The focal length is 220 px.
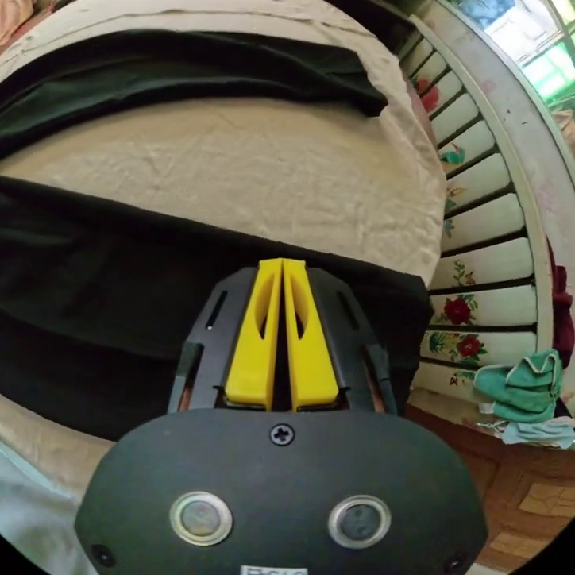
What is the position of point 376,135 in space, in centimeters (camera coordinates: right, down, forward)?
(13.2, -21.7, 26.0)

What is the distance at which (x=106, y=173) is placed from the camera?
0.159 meters

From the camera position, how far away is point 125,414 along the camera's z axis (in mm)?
155

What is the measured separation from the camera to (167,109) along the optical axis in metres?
0.179

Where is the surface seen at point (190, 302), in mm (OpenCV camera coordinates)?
(-84, 14, 181)

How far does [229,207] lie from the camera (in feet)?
0.645

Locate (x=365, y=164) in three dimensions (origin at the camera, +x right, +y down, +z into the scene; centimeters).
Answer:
(10.3, -15.6, 24.9)

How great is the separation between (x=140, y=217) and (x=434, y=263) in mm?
353

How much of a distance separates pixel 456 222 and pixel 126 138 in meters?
0.884

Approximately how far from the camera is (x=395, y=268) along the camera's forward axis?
25.0 centimetres

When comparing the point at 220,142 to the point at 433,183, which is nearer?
the point at 220,142

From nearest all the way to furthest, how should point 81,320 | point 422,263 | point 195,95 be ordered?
point 81,320, point 195,95, point 422,263

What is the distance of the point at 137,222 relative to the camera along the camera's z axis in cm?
16.0

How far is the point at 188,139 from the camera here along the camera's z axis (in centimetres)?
18.6

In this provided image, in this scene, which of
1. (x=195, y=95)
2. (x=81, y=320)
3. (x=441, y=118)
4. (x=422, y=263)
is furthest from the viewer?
(x=441, y=118)

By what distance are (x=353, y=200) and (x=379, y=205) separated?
1.51 inches

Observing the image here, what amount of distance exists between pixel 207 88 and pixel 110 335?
0.285m

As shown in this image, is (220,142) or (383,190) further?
(383,190)

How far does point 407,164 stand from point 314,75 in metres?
0.185

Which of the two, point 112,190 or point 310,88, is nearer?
point 112,190

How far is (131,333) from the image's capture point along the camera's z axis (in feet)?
0.531

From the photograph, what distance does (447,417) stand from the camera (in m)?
0.694

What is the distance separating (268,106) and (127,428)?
0.386m
